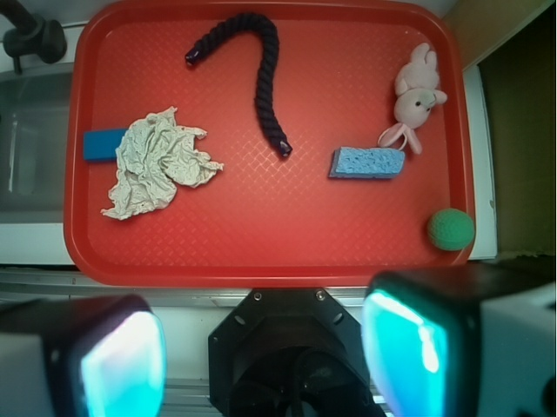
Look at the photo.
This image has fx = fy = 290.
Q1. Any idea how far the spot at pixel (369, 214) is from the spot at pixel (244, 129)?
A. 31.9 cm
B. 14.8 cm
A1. B. 14.8 cm

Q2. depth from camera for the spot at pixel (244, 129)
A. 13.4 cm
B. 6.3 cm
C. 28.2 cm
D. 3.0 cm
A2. C. 28.2 cm

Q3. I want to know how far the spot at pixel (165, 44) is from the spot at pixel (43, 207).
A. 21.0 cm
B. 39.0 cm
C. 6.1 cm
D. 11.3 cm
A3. A. 21.0 cm

